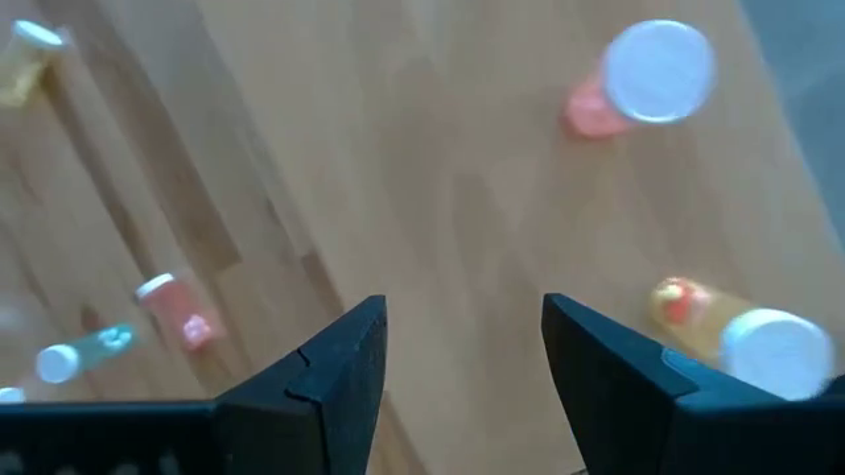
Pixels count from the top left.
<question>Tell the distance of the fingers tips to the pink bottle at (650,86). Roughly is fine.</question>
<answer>8 cm</answer>
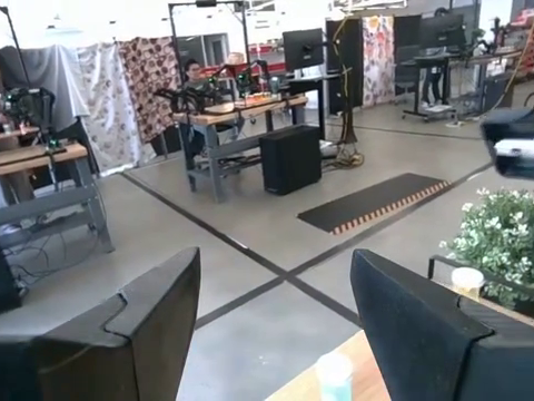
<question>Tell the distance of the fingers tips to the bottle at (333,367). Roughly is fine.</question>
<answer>21 cm</answer>
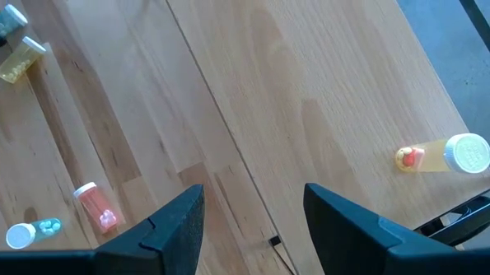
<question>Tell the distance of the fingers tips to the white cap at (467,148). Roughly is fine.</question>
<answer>16 cm</answer>
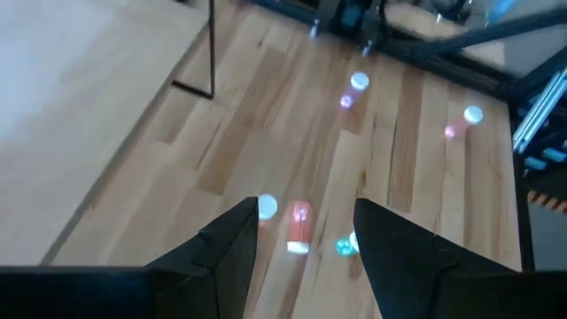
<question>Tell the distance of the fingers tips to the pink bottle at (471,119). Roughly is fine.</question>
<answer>45 cm</answer>
